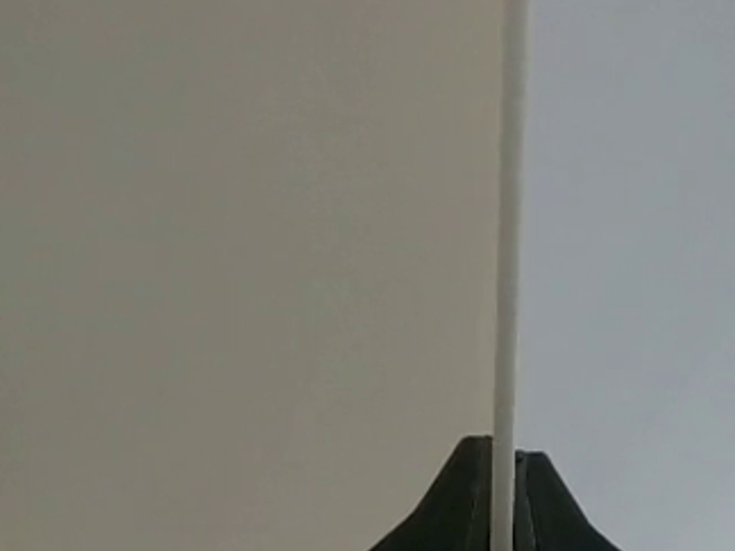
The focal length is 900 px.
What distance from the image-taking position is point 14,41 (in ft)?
1.718

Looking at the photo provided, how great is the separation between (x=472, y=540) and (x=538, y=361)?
56.0 centimetres

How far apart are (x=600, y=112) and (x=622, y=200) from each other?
0.064 metres

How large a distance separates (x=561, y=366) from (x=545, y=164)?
0.532 ft

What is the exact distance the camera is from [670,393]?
65.1 centimetres

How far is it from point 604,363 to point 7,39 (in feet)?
1.410

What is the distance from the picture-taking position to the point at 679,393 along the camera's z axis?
0.650m

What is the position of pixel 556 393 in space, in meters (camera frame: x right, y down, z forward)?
(0.142, 0.088, 0.653)

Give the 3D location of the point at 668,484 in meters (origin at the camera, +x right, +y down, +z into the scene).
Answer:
(0.244, 0.170, 0.692)

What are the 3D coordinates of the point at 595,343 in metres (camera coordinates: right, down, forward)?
(0.166, 0.050, 0.634)

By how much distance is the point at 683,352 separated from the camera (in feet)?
2.073

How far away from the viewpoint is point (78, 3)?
0.510 m

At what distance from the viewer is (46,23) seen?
517mm

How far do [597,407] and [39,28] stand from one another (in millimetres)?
441

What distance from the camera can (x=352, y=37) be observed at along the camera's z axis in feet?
1.673

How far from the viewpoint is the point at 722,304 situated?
611 mm

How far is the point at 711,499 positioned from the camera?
0.699m
